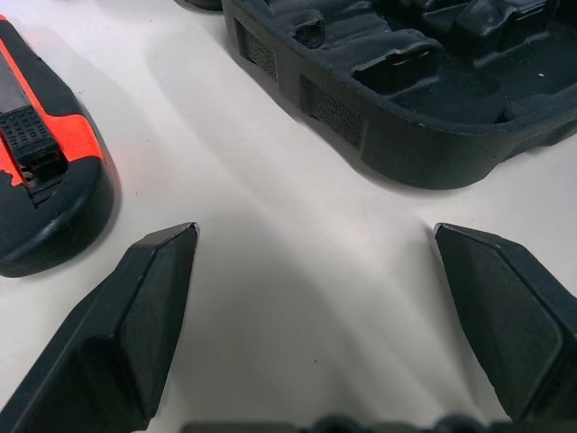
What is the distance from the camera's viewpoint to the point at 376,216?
0.364ft

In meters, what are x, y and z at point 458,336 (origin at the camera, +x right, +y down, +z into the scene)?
(0.043, 0.031, 0.091)

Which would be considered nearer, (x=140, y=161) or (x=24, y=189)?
(x=24, y=189)

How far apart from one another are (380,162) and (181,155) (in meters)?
0.068

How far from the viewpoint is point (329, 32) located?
13.7 centimetres

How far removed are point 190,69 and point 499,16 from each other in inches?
4.89

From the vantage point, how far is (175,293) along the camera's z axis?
0.274 feet

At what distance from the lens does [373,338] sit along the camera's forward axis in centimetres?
9.1

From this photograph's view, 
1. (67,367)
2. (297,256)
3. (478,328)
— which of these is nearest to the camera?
(67,367)

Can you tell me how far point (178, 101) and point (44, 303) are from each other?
0.286ft

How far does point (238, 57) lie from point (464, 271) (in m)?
0.130

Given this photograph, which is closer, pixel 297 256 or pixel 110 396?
pixel 110 396

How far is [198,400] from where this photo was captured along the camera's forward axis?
82 mm

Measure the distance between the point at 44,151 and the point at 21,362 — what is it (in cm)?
5.8

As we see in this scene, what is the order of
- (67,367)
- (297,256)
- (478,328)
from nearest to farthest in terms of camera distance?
(67,367) → (478,328) → (297,256)

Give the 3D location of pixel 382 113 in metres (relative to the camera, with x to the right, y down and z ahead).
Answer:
(0.024, -0.028, 0.093)

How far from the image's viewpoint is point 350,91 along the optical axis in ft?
0.323

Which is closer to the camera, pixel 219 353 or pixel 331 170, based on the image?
pixel 219 353

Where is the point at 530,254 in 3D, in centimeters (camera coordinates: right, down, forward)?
(4.9, 0.8, 7.2)

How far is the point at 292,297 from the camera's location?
0.317 feet

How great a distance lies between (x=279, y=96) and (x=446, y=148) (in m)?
0.074

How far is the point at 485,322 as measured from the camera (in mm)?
76

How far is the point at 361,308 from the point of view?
0.095 m
